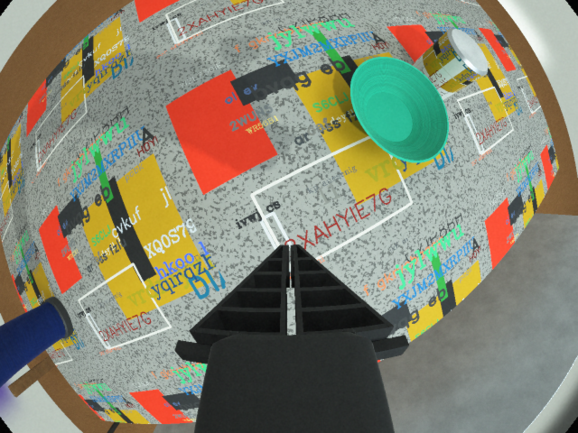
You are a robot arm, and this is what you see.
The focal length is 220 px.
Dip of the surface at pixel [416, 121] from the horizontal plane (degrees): 45 deg
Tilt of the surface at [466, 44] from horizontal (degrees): 0 deg
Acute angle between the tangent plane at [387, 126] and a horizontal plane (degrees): 0 deg
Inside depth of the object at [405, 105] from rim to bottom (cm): 3.9 cm
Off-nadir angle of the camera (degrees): 4 deg
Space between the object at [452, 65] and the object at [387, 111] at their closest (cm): 1.1 cm
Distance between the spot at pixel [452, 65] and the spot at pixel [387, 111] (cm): 11.4 cm
